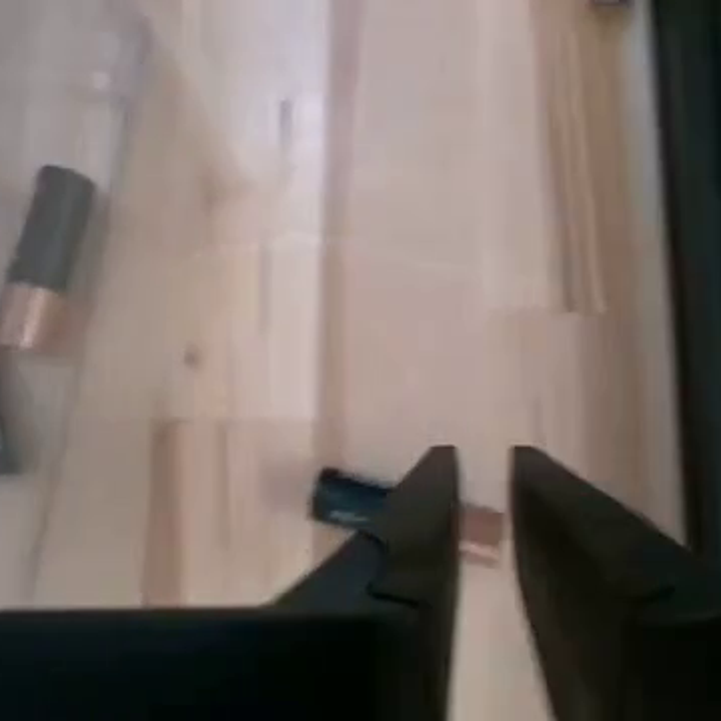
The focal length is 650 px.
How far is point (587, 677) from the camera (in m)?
0.07
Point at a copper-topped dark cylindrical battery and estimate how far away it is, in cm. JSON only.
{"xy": [39, 279], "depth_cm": 17.7}
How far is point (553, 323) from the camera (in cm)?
17.7
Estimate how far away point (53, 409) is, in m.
0.17
